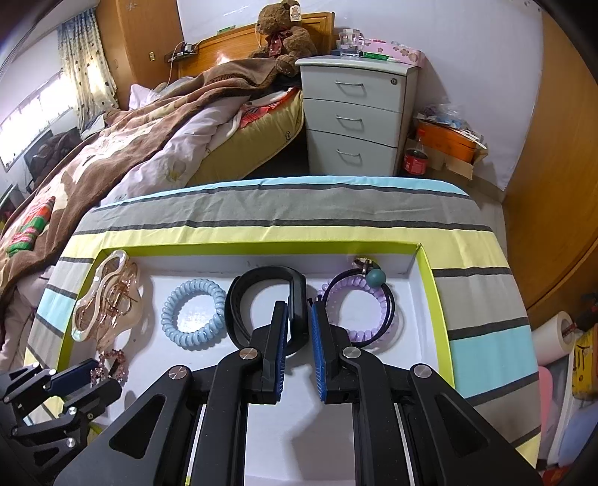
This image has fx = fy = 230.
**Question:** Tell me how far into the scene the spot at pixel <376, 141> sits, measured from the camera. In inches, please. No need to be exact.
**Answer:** 29 in

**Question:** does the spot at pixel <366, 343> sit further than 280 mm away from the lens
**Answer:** no

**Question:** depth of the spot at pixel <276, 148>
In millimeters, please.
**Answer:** 803 mm

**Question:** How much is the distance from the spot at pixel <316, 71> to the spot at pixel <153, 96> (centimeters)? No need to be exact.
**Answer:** 121 cm

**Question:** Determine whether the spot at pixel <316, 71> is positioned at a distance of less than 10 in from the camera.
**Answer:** no

